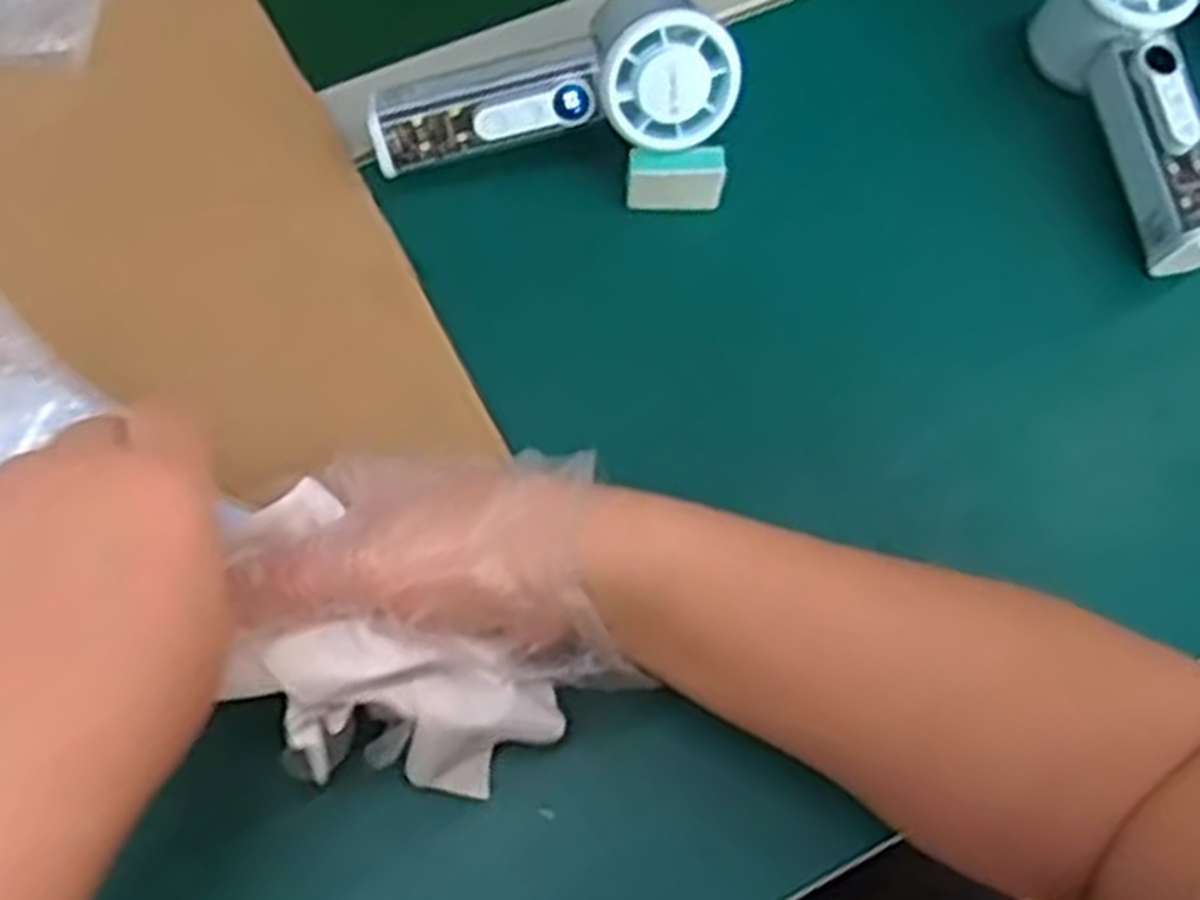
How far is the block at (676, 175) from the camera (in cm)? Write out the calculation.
Endpoints: (625, 179), (726, 179)
Real size ≈ 4.4 cm
Apparent size = 726 − 625 = 101 px
Focal length ≈ 1180 px
Distance = focal length × real size ÷ apparent size = 1180 × 4.4 ÷ 101 = 51.4 cm
